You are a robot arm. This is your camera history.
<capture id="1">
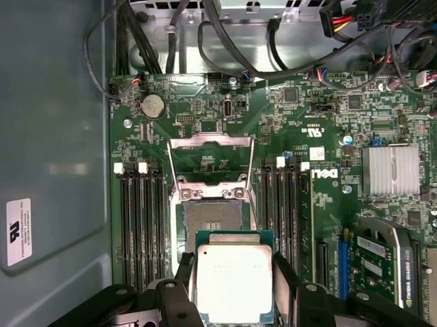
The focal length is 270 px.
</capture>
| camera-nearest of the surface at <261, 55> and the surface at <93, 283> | The surface at <93, 283> |
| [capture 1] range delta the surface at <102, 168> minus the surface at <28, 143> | 9 cm |
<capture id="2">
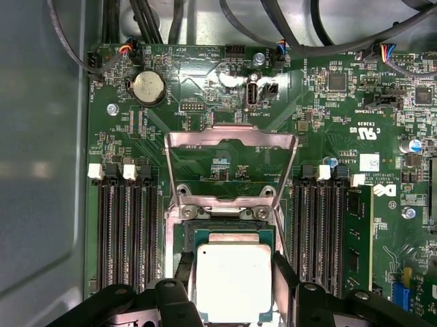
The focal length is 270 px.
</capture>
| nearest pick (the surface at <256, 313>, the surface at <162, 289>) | The surface at <162, 289> |
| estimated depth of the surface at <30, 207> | 12 cm |
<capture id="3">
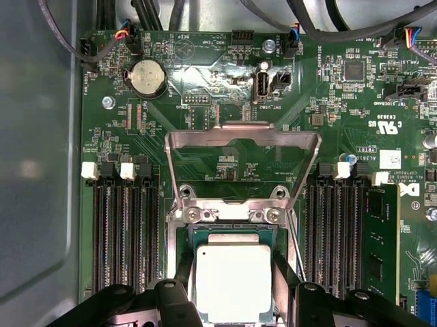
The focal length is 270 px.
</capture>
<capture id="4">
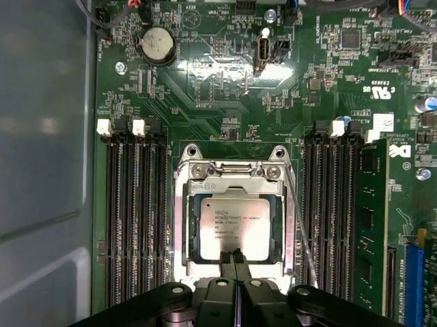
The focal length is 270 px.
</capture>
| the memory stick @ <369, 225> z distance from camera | 15 cm |
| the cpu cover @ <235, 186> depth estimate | 16 cm |
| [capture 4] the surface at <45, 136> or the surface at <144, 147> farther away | The surface at <144, 147> |
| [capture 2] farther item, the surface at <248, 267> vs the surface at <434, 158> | The surface at <434, 158> |
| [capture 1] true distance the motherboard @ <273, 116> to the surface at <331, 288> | 16 cm |
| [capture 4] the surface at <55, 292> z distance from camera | 14 cm |
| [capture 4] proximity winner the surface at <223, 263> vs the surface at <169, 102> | The surface at <223, 263> |
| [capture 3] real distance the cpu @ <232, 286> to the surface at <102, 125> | 12 cm |
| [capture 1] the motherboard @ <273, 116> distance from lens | 24 cm |
